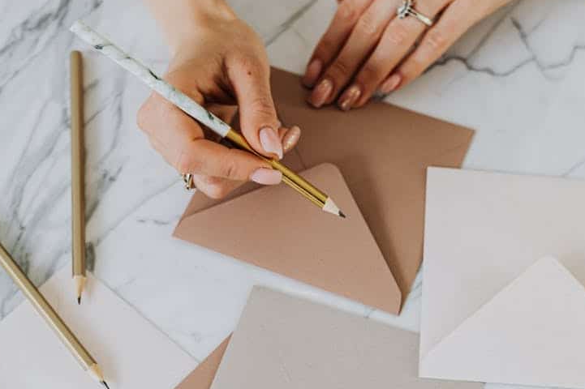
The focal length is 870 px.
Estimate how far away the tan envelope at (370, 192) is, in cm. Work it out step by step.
Edge pixels: (190, 199), (414, 280)
Physical span parallel to the image plane ≈ 18.2 cm
Apparent span = √((414 - 190)² + (280 - 199)²) = 238 px
Distance = focal length × physical span / apparent span = 870 × 18.2 / 238 = 66.5 cm
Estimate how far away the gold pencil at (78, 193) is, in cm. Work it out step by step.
Edge pixels: (77, 50), (78, 304)
Physical span parallel to the image plane ≈ 20.0 cm
Apparent span = √((78 - 77)² + (304 - 50)²) = 254 px
Distance = focal length × physical span / apparent span = 870 × 20.0 / 254 = 68.5 cm
